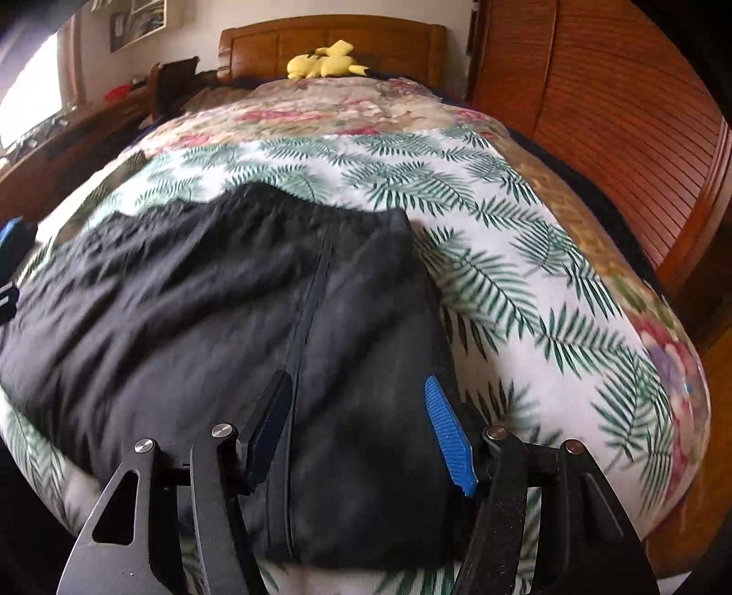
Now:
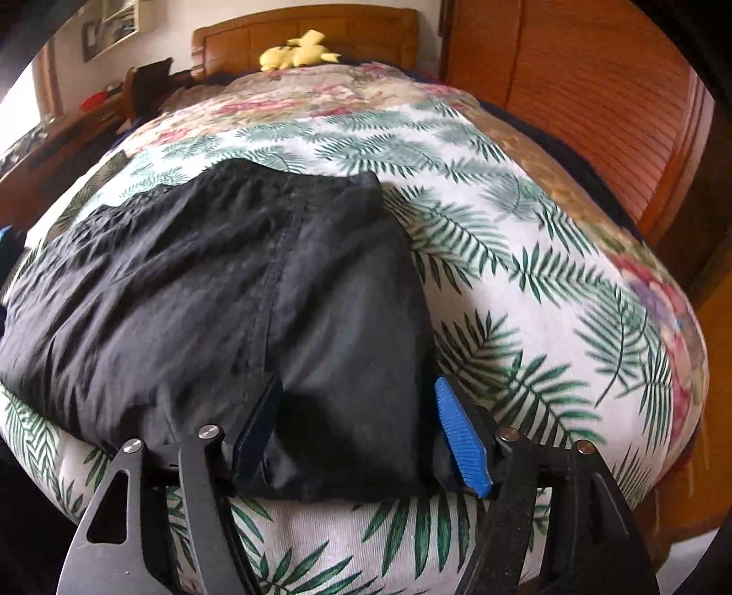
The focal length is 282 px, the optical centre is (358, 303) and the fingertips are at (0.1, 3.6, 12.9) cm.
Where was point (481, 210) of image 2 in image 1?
[512, 261]
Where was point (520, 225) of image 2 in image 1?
[548, 281]
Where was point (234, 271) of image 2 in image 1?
[257, 324]
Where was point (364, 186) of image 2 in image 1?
[393, 225]
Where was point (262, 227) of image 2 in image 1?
[287, 273]
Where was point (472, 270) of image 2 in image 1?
[499, 333]
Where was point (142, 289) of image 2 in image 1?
[156, 328]
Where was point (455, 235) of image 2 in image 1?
[484, 289]
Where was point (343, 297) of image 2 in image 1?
[372, 365]
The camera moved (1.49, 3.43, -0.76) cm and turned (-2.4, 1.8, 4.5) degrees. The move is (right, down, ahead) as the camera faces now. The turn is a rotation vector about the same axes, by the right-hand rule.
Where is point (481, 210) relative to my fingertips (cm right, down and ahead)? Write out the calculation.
In image 1: (512, 261)
Lens distortion: too large to triangulate
Estimated depth ≈ 27.4 cm
Right of the camera ≈ 13.5 cm
Down from the camera ≈ -10.1 cm
Offset = (right, down, depth) − fingertips = (13.5, -10.1, 27.4) − (0.1, 3.6, 12.9) = (13.4, -13.7, 14.5) cm
Between the fingers? no
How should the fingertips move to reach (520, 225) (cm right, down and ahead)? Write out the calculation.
In image 1: (548, 281)
Lens distortion: too large to triangulate
Estimated depth ≈ 24.9 cm
Right of the camera ≈ 16.8 cm
Down from the camera ≈ -8.1 cm
Offset = (right, down, depth) − fingertips = (16.8, -8.1, 24.9) − (0.1, 3.6, 12.9) = (16.7, -11.7, 12.0) cm
Between the fingers? no
